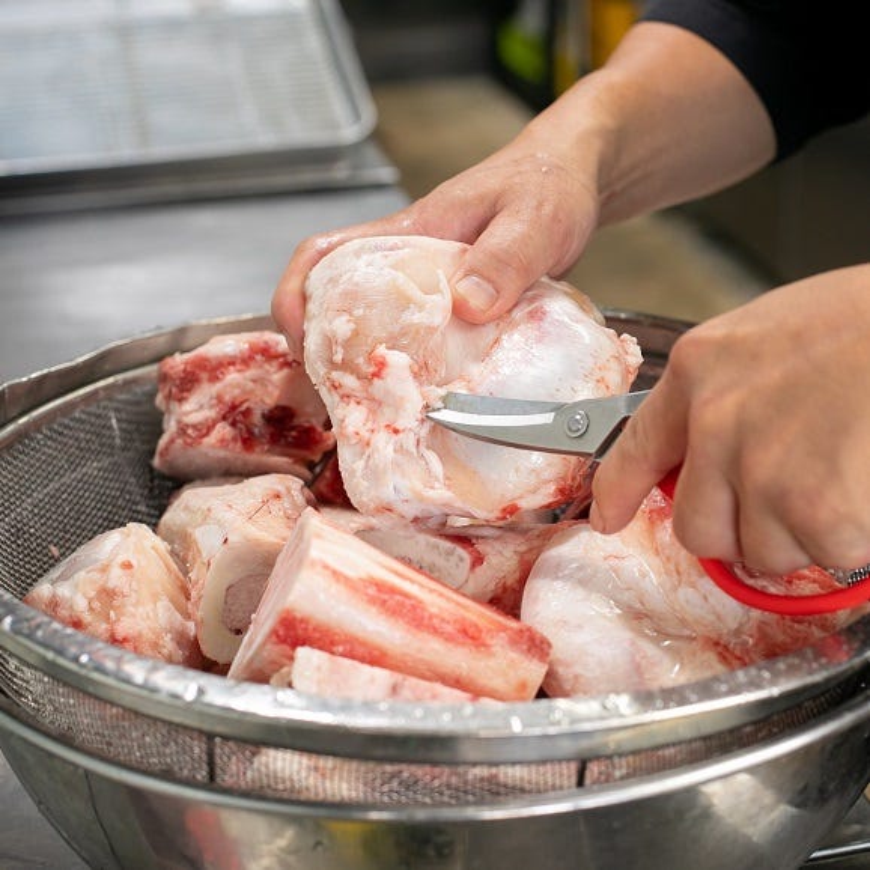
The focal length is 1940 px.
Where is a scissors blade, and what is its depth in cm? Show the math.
Position in the image: (541, 422)
Endpoints: (428, 416), (623, 423)
Size in the image = √((623 - 428)² + (423 - 416)²) = 195 px
Physical size ≈ 7.9 cm
Depth = focal length × physical size / size in the image = 1940 × 7.9 / 195 = 78.6 cm
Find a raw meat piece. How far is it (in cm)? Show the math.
Position in the image: (438, 354)
Endpoints: (306, 321), (586, 462)
Size in the image = √((586 - 306)² + (462 - 321)²) = 313 px
Physical size ≈ 13.4 cm
Depth = focal length × physical size / size in the image = 1940 × 13.4 / 313 = 83.1 cm
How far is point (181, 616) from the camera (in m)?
0.831
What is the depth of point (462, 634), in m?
0.745
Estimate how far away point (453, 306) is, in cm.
83.9
